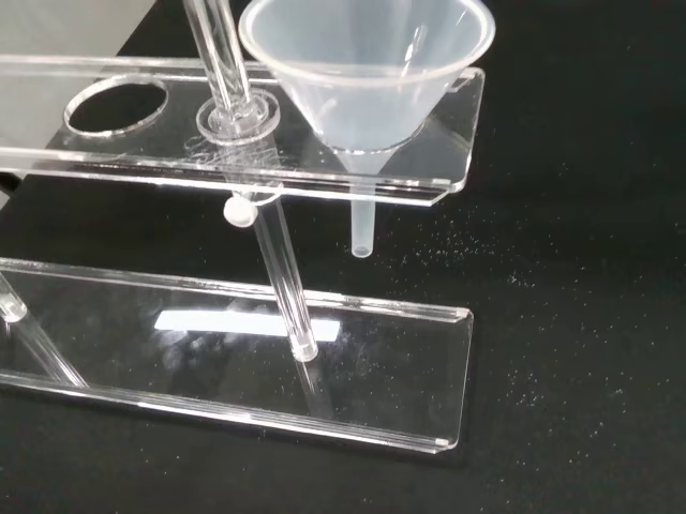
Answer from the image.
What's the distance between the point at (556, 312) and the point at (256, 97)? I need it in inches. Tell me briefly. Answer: Around 9.6 in, point to point.
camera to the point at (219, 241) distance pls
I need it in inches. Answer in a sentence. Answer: I'd estimate 19.4 in.
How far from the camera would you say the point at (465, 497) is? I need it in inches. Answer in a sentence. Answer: Its depth is about 13.4 in.
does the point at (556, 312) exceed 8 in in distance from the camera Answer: Yes.
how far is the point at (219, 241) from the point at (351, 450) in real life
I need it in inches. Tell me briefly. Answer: Straight line: 7.9 in.
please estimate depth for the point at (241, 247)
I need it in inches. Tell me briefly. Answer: About 19.1 in from the camera.
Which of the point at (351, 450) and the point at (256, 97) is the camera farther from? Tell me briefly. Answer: The point at (351, 450), by depth.
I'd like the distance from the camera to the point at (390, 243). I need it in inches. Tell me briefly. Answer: Estimated at 18.5 in.
